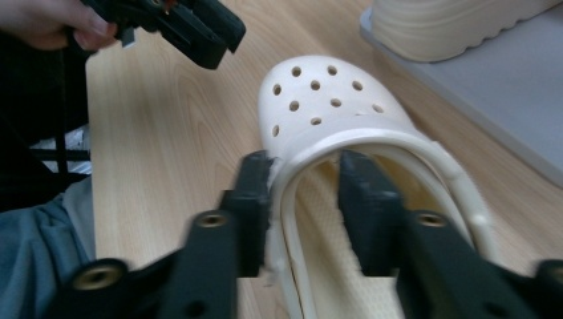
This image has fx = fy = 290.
The clog at column 319, row 93 and the surface at column 225, row 145: which is further from the camera?

the surface at column 225, row 145

From the camera, how far is the surface at column 517, row 61?

21.9 centimeters

For this image, is the camera closer to the surface at column 197, row 73 or not, when compared with the surface at column 209, row 184?

no

Does the surface at column 225, row 160 lie beyond 20 centimeters of the camera?

yes

does the surface at column 426, row 55 sit further than 12 centimeters away from the lens

yes

